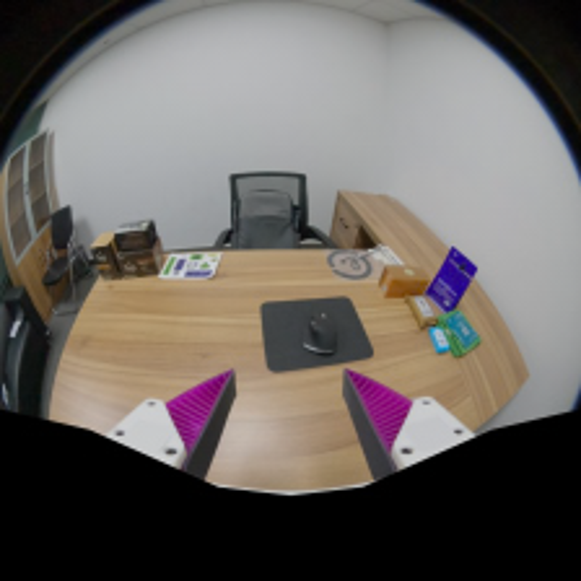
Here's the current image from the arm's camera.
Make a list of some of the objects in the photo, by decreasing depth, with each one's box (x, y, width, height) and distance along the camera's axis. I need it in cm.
- wooden cabinet: [329, 192, 50, 57], 130.1 cm
- black office chair: [215, 171, 120, 78], 108.4 cm
- colorful printed paper: [158, 252, 62, 28], 70.8 cm
- dark brown box: [117, 239, 46, 39], 60.1 cm
- blue packet: [425, 246, 52, 65], 58.4 cm
- black mouse pad: [262, 298, 112, 73], 56.2 cm
- dark brown box: [114, 220, 44, 32], 55.4 cm
- blue packet: [428, 327, 21, 26], 53.3 cm
- green packet: [438, 309, 42, 49], 53.0 cm
- dark brown box: [91, 231, 31, 49], 52.7 cm
- black computer mouse: [303, 311, 34, 44], 50.4 cm

